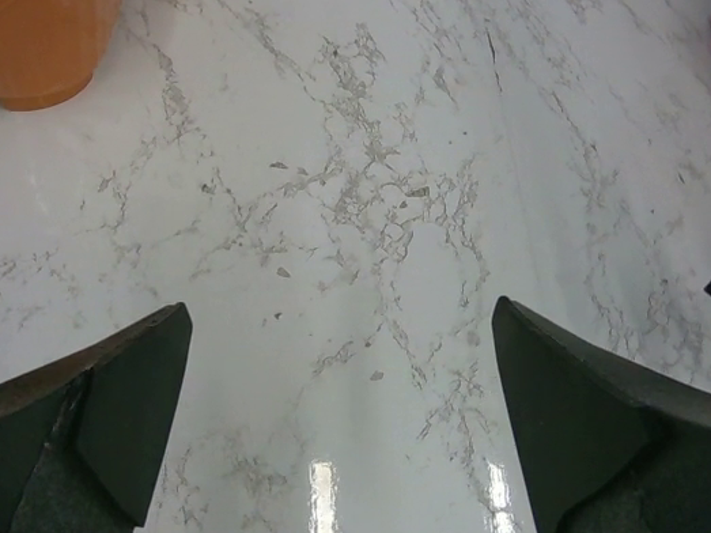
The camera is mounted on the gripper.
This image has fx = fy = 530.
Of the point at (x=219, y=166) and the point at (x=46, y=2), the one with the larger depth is the point at (x=219, y=166).
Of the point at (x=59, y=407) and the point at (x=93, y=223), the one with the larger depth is the point at (x=93, y=223).
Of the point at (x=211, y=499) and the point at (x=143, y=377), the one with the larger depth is the point at (x=211, y=499).
